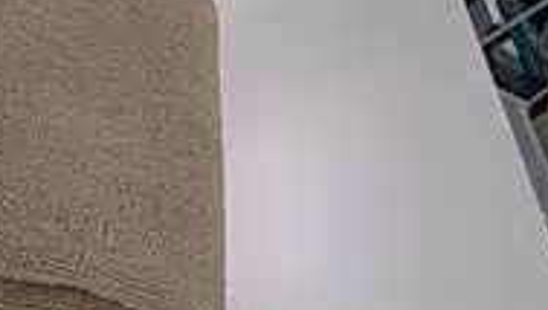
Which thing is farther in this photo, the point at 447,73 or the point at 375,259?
the point at 447,73

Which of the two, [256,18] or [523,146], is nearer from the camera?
[256,18]

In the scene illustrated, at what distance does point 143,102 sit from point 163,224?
2.08 inches

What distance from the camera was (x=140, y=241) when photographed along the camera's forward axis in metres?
0.21

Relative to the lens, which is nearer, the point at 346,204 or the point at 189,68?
the point at 189,68

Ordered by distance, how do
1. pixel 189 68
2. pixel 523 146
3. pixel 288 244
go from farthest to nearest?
pixel 523 146
pixel 288 244
pixel 189 68

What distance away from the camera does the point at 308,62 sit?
40.3 cm

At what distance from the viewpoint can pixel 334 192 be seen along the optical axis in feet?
1.14

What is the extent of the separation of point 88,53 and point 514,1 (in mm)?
2719

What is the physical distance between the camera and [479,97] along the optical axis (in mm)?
513

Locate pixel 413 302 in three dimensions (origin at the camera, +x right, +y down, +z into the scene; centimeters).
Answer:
(6.9, 7.5, 34.0)

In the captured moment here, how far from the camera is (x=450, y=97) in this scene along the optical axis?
486mm

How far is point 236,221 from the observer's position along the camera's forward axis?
294 millimetres

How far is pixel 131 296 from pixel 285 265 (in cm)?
11.1

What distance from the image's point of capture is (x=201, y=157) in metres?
0.25

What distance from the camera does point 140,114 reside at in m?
0.24

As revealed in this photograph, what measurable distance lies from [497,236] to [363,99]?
0.385 feet

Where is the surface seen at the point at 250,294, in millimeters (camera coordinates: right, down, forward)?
(-11, 60, 277)

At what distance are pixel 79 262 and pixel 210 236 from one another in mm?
54

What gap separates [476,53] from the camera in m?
0.55

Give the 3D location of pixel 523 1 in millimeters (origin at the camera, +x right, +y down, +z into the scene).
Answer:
(966, -610, 2670)

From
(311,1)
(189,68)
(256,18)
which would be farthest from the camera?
(311,1)

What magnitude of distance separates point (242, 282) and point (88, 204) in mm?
94
